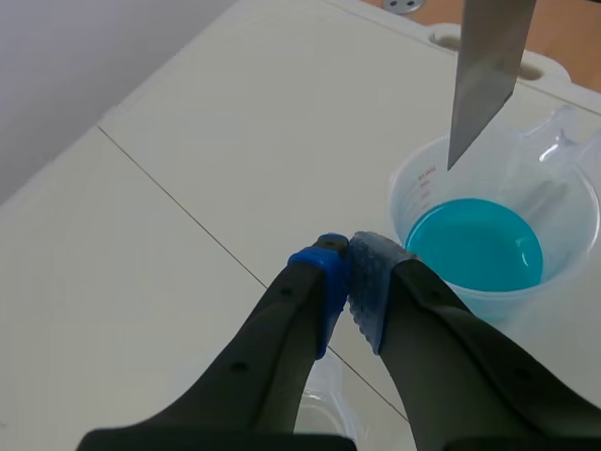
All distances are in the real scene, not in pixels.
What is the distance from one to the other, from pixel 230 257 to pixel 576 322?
23.5cm

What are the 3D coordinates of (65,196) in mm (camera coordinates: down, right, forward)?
(-28, -226, 388)

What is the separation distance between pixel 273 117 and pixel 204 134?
0.221 ft

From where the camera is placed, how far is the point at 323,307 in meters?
0.10

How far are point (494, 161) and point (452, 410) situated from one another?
7.27 inches

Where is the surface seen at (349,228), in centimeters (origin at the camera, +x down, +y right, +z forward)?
(0.2, 3.6, 29.4)

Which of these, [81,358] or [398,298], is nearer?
[398,298]

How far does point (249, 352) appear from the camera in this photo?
65 mm

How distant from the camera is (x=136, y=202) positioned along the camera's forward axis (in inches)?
14.20

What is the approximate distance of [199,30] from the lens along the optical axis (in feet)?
1.97

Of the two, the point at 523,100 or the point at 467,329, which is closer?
the point at 467,329

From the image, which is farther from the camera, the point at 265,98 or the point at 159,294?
the point at 265,98

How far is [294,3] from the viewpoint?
0.43 meters

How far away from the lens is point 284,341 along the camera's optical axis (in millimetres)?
69

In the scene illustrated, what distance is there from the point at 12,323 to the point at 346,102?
339mm

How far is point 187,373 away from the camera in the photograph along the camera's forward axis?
27.5 cm

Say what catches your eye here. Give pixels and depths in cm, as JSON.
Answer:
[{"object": "blue liquid", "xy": [477, 245], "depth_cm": 24.3}]

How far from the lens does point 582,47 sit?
58.0 centimetres
